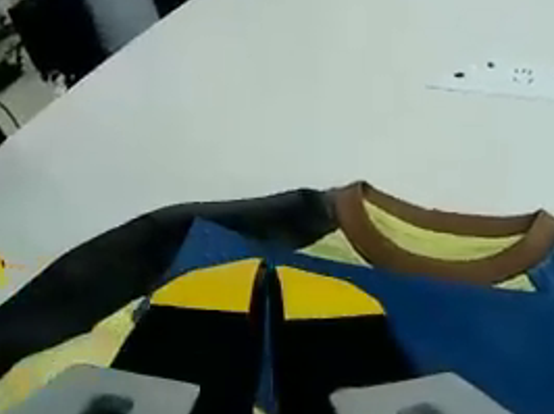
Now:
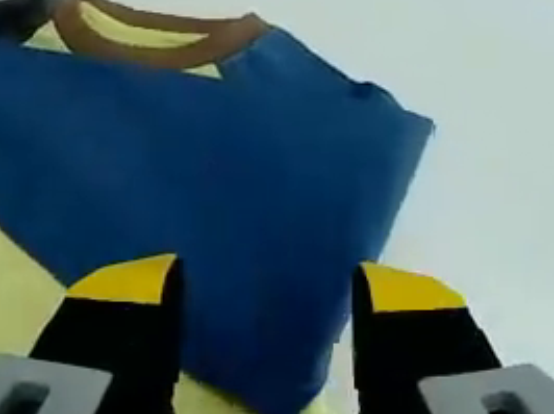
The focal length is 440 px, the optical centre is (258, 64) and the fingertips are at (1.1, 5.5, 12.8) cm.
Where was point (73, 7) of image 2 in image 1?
[357, 208]
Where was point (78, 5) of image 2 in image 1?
[361, 205]
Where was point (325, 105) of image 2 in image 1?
out of view
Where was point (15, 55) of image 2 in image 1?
[304, 267]
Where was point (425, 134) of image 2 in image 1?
out of view
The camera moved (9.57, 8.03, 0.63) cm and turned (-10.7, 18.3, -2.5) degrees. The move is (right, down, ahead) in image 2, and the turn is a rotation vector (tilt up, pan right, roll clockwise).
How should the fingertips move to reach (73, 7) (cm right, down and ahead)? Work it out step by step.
Same point in image 1: (357, 208)
Lens distortion: too large to triangulate
Depth by eye: about 27.5 cm
Right of the camera: about -12.4 cm
Down from the camera: about -3.8 cm
From the fingertips = (right, down, depth) - fingertips = (-12.4, -3.8, 27.5) - (1.1, 5.5, 12.8) = (-13.5, -9.3, 14.7) cm
Between the fingers? no
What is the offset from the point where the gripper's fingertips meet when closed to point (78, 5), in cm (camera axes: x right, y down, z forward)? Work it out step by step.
Same point in image 1: (361, 205)
Lens distortion: too large to triangulate
Depth by eye: about 27.6 cm
Right of the camera: about -12.1 cm
Down from the camera: about -4.0 cm
From the fingertips = (right, down, depth) - fingertips = (-12.1, -4.0, 27.6) - (1.1, 5.5, 12.8) = (-13.2, -9.5, 14.8) cm
Between the fingers? no
